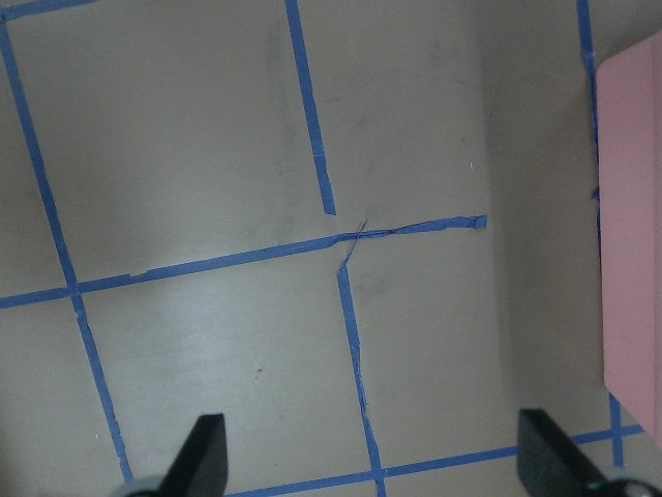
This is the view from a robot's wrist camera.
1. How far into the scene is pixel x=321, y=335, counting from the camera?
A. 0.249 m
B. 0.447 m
B
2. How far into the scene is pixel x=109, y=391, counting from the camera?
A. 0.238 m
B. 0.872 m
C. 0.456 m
C
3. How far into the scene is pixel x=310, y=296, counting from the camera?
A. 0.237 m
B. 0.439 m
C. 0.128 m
B
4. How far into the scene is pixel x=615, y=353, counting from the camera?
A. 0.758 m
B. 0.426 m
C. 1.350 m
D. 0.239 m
B
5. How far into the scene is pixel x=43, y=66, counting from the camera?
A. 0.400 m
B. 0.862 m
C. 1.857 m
A
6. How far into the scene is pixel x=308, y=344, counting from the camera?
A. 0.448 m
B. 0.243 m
A
